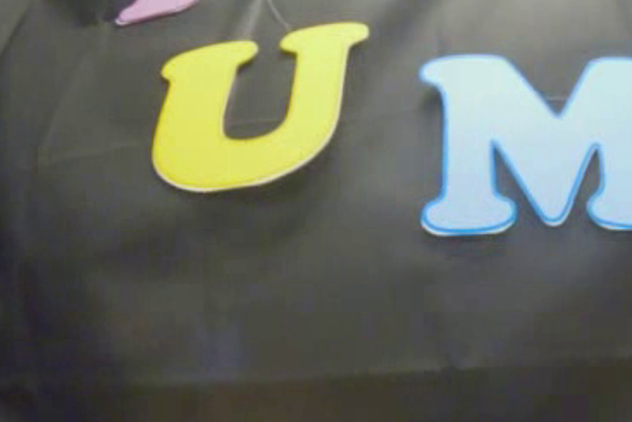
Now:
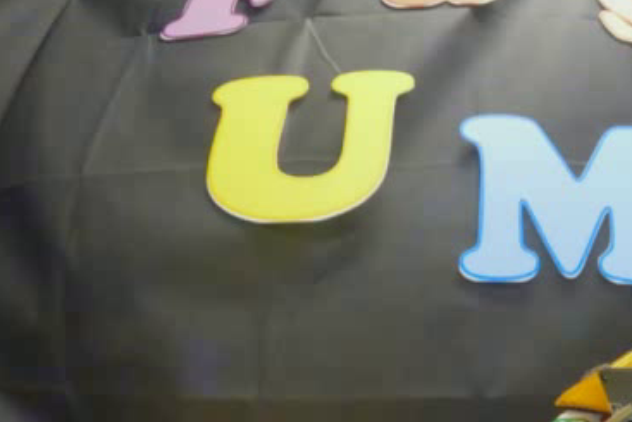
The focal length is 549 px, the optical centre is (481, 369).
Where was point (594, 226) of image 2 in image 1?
[581, 165]
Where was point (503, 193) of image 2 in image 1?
[470, 136]
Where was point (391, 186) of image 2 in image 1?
[345, 140]
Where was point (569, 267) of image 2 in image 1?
[552, 213]
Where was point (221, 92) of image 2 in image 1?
[170, 66]
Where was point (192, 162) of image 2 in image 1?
[139, 139]
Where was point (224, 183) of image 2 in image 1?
[169, 155]
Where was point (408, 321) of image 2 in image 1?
[368, 287]
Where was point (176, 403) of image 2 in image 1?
[132, 392]
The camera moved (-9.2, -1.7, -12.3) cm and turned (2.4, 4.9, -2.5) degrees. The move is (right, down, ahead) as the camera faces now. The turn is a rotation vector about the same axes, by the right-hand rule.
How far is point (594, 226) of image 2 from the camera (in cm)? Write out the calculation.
Same point in image 1: (581, 165)
Lens distortion: too large to triangulate
Estimated depth ≈ 83.1 cm
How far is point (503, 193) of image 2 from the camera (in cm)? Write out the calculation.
Same point in image 1: (470, 136)
Lens distortion: too large to triangulate
Estimated depth ≈ 82.9 cm
